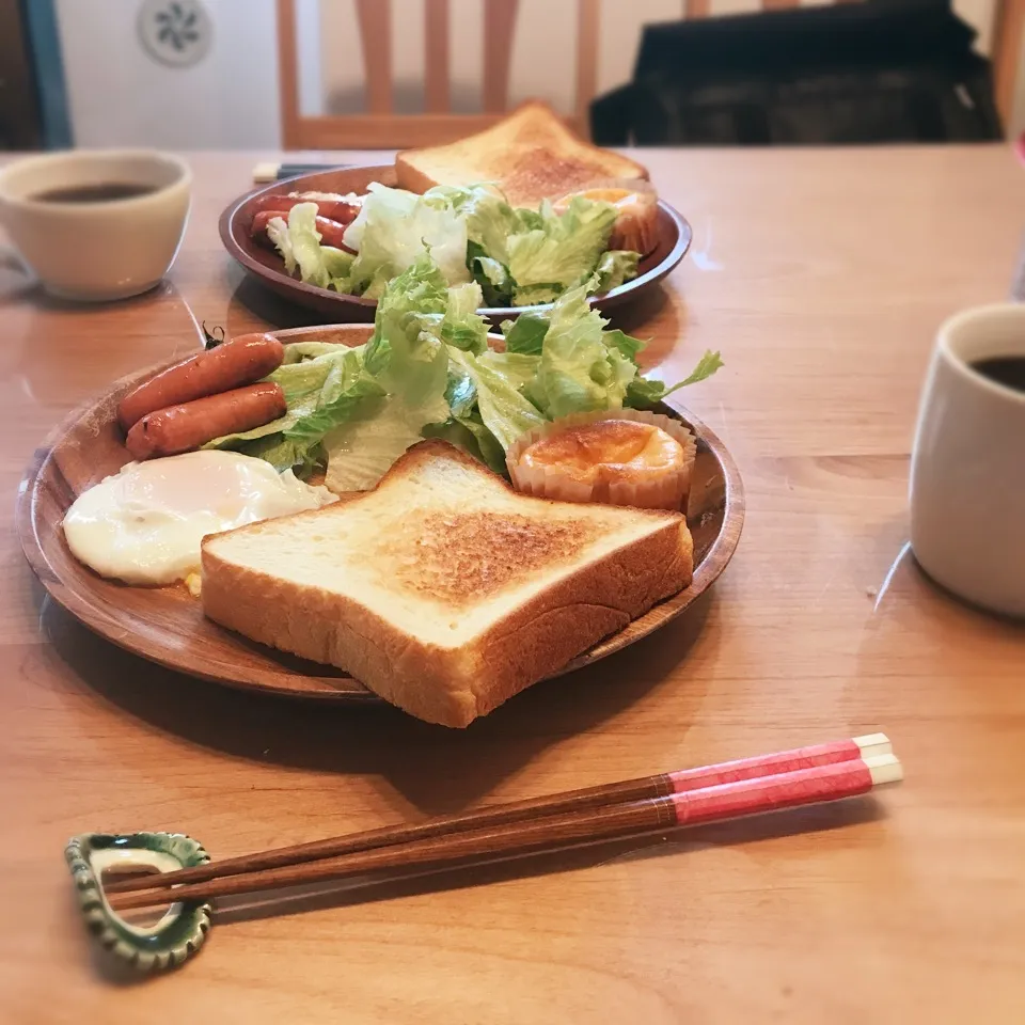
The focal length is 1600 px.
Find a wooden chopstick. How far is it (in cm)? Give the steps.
Pixel: (558, 829)
Endpoints: (115, 909), (900, 770)
Size in pixels = sqrt((900 - 115)^2 + (909 - 770)^2) = 797 px
Physical size ≈ 23.9 cm
Depth = focal length * physical size / size in pixels = 1600 * 23.9 / 797 = 48.0 cm
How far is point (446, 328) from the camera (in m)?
0.649
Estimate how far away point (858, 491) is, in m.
0.657
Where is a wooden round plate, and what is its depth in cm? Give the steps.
Pixel: (251, 661)
Endpoints: (27, 554), (731, 554)
Size in pixels = 731 - 27 = 704 px
Physical size ≈ 24.3 cm
Depth = focal length * physical size / size in pixels = 1600 * 24.3 / 704 = 55.2 cm
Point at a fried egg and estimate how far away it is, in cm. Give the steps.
Pixel: (177, 513)
Endpoints: (68, 542), (327, 489)
Size in pixels = sqrt((327 - 68)^2 + (542 - 489)^2) = 264 px
Physical size ≈ 9.6 cm
Depth = focal length * physical size / size in pixels = 1600 * 9.6 / 264 = 58.2 cm
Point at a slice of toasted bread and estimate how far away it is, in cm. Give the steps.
Pixel: (442, 582)
Endpoints: (203, 590), (690, 573)
Size in pixels = sqrt((690 - 203)^2 + (590 - 573)^2) = 487 px
Physical size ≈ 16.1 cm
Depth = focal length * physical size / size in pixels = 1600 * 16.1 / 487 = 52.9 cm
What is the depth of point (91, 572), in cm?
55.8
